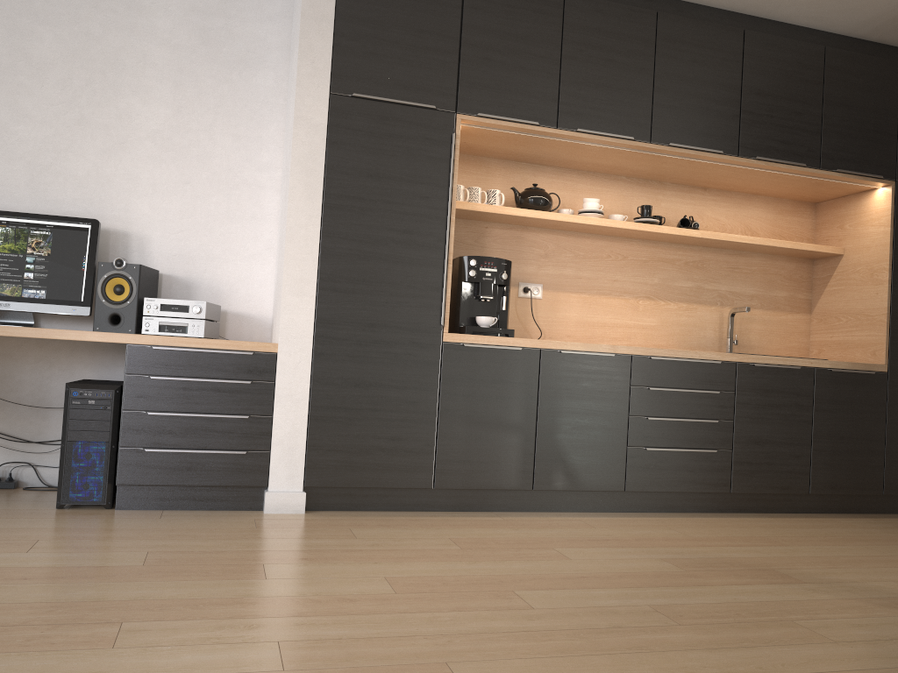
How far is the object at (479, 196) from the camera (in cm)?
419.4
